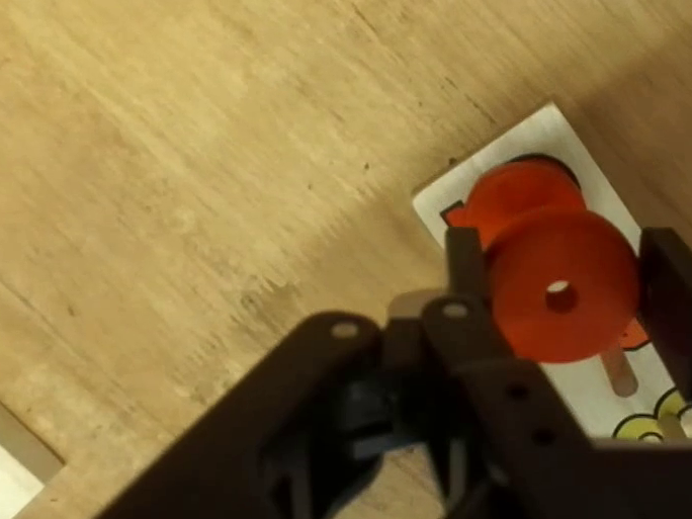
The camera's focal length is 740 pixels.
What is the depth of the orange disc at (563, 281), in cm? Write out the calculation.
Real size ≈ 3.4 cm
Endpoints: (553, 207), (575, 360)
Apparent size = √((575 − 553)² + (360 − 207)²) = 155 px
Distance = focal length × real size ÷ apparent size = 740 × 3.4 ÷ 155 = 16.2 cm
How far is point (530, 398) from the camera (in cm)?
9.5
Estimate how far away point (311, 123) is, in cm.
23.7
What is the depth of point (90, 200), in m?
0.249
